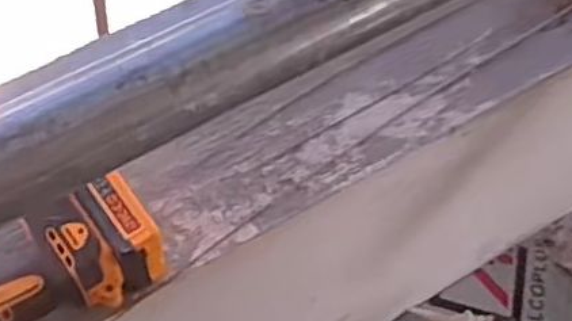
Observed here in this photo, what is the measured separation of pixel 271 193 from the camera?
0.628m

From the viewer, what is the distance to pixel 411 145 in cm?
67.0

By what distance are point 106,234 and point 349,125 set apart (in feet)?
0.783

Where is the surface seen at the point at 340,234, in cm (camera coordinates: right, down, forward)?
(7.0, 9.6, 104.5)

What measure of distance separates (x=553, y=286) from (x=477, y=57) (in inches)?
29.36

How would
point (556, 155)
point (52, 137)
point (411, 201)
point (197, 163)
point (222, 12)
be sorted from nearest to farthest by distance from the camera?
point (52, 137)
point (222, 12)
point (197, 163)
point (411, 201)
point (556, 155)

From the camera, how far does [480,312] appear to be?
1285 mm

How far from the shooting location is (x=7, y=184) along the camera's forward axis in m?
0.332

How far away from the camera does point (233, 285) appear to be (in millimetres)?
1096

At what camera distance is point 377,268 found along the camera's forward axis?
1066 millimetres

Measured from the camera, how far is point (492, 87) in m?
0.803

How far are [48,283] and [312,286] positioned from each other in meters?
0.607

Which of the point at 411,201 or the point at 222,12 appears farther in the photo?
the point at 411,201

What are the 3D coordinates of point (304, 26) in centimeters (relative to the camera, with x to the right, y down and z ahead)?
(0.8, -6.3, 38.7)

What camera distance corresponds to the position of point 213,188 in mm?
621

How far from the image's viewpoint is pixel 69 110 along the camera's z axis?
343 millimetres

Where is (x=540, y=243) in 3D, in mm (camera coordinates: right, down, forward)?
(419, 138, 1376)

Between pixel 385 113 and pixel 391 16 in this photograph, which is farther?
pixel 385 113

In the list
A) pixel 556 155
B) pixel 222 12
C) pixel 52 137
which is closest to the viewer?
pixel 52 137

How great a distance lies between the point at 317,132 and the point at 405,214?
1.292 feet

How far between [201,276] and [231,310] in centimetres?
6.7

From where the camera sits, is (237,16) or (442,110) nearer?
(237,16)

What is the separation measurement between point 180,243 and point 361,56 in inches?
8.69
